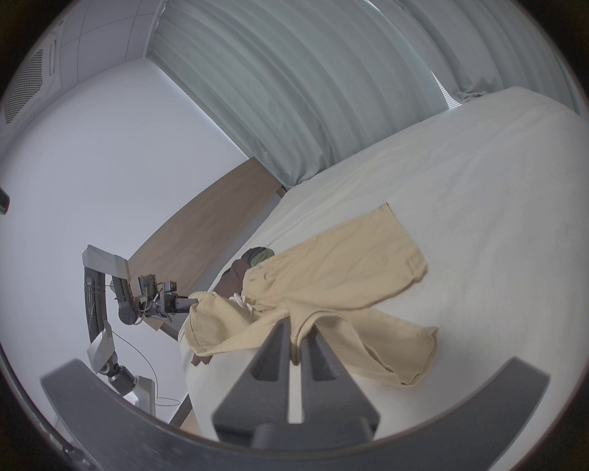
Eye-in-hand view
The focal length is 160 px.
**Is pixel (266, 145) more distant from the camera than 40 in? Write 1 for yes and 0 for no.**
1

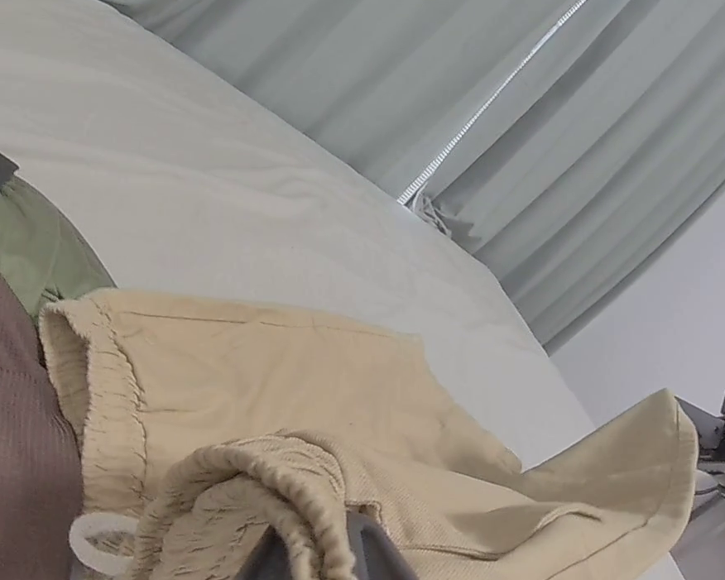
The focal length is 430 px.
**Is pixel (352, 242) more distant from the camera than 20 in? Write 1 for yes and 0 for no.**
1

